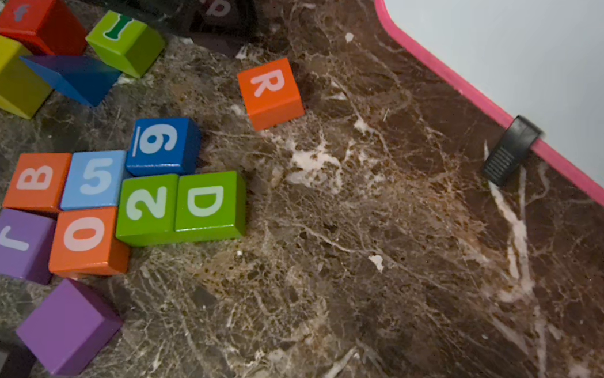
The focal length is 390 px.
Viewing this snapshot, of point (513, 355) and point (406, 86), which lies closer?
point (513, 355)

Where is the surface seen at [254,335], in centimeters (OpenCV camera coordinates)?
(-2.2, 6.6, 18.4)

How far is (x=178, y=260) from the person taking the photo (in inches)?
8.15

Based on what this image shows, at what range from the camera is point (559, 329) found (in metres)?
0.158

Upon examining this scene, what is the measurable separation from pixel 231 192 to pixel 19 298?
0.394 ft

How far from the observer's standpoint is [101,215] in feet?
0.683

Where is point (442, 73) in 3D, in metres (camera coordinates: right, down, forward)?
(0.073, -0.054, 0.198)

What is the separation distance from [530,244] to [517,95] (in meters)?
0.067

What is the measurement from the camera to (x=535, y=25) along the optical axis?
16.3 centimetres

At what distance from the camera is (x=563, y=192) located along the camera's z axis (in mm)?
185

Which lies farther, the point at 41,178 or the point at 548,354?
the point at 41,178

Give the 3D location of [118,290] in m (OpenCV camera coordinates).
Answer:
(-0.091, 0.049, 0.206)

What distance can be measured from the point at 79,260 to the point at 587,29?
0.244m

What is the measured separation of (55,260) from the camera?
202mm

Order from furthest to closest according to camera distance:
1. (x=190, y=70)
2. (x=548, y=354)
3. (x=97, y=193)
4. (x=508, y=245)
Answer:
1. (x=190, y=70)
2. (x=97, y=193)
3. (x=508, y=245)
4. (x=548, y=354)

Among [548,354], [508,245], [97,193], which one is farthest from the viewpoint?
[97,193]

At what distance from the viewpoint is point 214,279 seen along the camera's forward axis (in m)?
0.199

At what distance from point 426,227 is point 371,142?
56 mm

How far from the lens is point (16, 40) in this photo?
0.258 metres

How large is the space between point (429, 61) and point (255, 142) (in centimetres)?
10.3

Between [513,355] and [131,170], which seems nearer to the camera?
[513,355]

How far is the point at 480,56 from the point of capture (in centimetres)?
18.2

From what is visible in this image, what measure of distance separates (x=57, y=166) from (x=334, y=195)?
0.146 m
